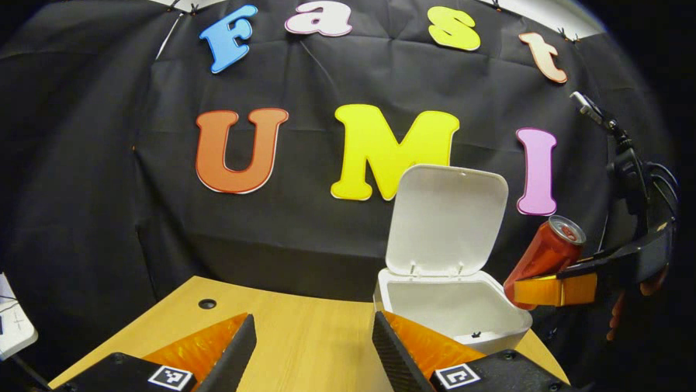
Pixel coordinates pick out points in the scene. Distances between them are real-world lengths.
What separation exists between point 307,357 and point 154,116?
935mm

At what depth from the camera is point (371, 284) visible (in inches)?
28.34

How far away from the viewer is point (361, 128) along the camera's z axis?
65.3 cm

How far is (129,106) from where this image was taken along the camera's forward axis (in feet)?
1.863

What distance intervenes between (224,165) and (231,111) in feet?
0.613

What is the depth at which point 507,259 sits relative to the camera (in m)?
0.615

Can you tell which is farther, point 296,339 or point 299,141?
point 299,141

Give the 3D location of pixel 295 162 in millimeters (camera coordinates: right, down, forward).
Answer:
(-142, -105, 662)

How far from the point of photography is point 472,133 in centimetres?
64.8

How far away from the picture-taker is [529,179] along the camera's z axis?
1.872 ft

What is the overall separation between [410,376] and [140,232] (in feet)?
3.108

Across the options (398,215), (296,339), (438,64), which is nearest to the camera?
(398,215)

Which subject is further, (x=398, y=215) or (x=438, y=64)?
(x=438, y=64)

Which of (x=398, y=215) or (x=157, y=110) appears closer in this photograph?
(x=398, y=215)

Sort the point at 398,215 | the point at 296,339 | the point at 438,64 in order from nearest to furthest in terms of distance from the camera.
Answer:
the point at 398,215 < the point at 296,339 < the point at 438,64

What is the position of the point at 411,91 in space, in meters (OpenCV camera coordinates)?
(0.189, -0.340, 0.647)

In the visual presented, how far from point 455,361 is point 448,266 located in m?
0.301

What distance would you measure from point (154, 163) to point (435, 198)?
2.707 feet

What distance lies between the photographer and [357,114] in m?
0.647

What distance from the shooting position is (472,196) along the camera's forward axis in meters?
0.316

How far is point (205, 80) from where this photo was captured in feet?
2.025

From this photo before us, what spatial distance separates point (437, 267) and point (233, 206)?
575 mm

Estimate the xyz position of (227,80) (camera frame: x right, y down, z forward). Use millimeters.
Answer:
(-352, -413, 623)
